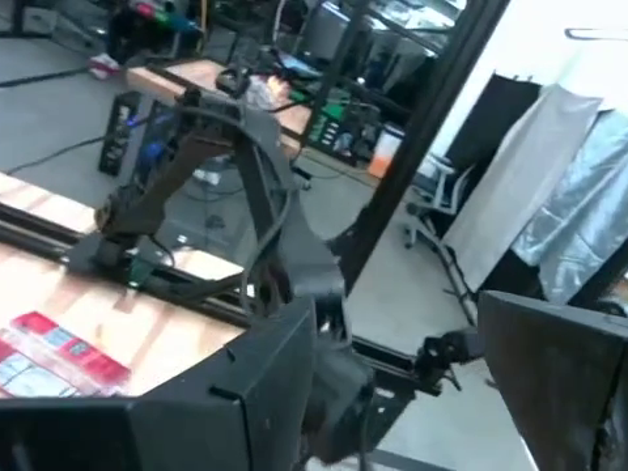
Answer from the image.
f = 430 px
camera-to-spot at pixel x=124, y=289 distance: 78 centimeters
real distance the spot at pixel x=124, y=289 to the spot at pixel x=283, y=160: 46 centimeters
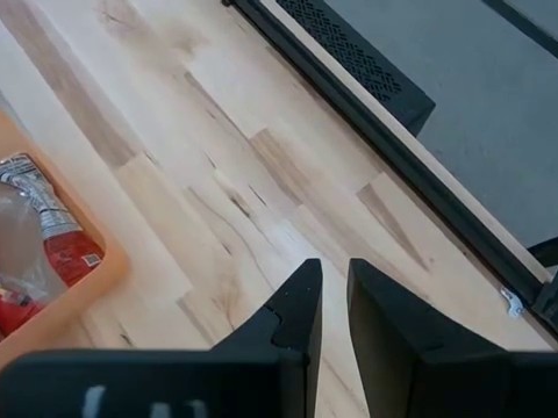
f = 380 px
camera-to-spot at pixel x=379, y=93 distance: 74 centimeters
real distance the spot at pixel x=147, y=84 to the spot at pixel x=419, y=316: 43 centimeters
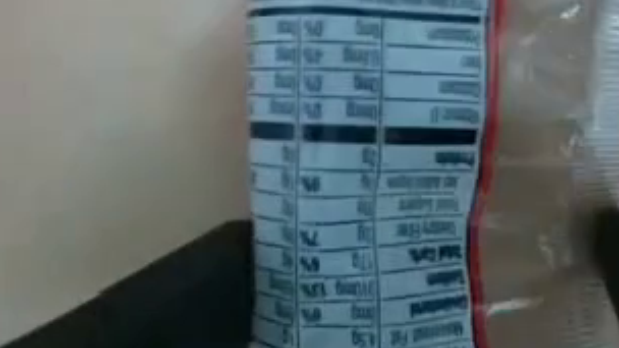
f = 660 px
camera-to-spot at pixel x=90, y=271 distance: 10 centimeters
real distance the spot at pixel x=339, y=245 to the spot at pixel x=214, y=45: 3 centimeters
